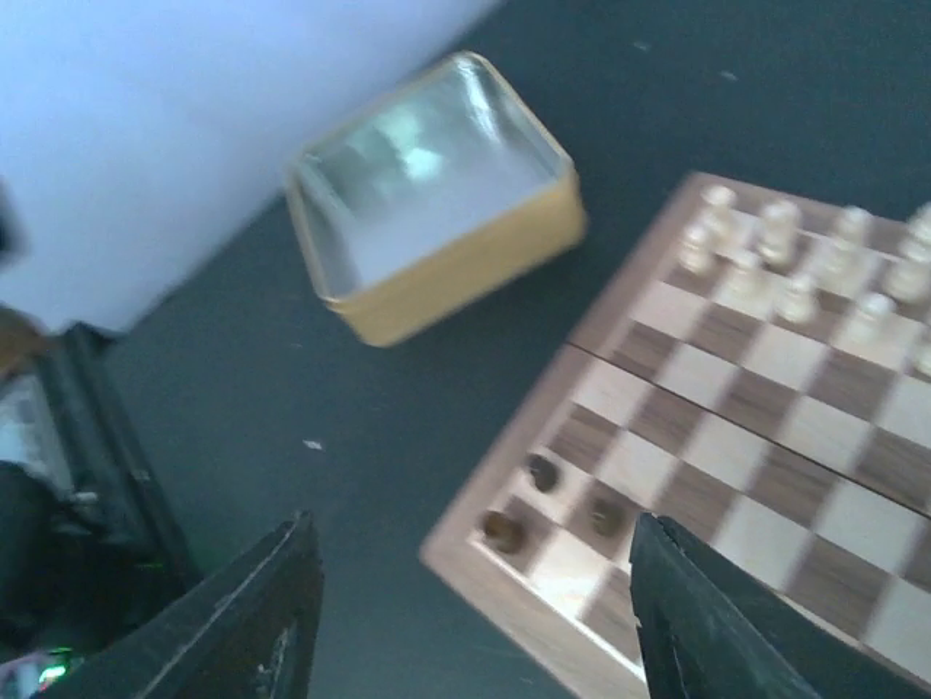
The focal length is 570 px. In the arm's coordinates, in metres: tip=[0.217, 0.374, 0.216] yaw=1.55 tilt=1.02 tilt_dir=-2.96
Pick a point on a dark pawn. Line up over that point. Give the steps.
Dark pawn: pixel (544, 472)
Spot straight below the gripper: (606, 636)
Offset right in the image ≈ -0.018 m
Offset up in the image ≈ 0.072 m
Image right, in the arm's axes = (cos(yaw), sin(yaw)) = (cos(1.55), sin(1.55)) = (0.021, 1.000)
Image up, in the arm's axes = (-sin(yaw), cos(yaw)) = (-1.000, 0.021)
Move = offset right * image right + offset up * image up = -0.018 * (0.021, 1.000) + 0.072 * (-1.000, 0.021) = (-0.072, -0.016) m
Goal = tip + move = (0.217, 0.374) + (-0.072, -0.016) = (0.145, 0.358) m
Distance to move = sqrt((-0.072)^2 + (-0.016)^2) = 0.074 m
Lined up before moving (within 0.02 m)? 0.074 >= 0.02, so no
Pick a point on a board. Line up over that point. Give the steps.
Board: pixel (719, 415)
Spot straight below the gripper: (606, 636)
Offset right in the image ≈ 0.066 m
Offset up in the image ≈ 0.096 m
Image right, in the arm's axes = (cos(yaw), sin(yaw)) = (cos(1.55), sin(1.55)) = (0.021, 1.000)
Image up, in the arm's axes = (-sin(yaw), cos(yaw)) = (-1.000, 0.021)
Move = offset right * image right + offset up * image up = 0.066 * (0.021, 1.000) + 0.096 * (-1.000, 0.021) = (-0.095, 0.068) m
Goal = tip + move = (0.217, 0.374) + (-0.095, 0.068) = (0.122, 0.442) m
Distance to move = sqrt((-0.095)^2 + 0.068^2) = 0.117 m
Lined up before moving (within 0.02 m)? 0.117 >= 0.02, so no
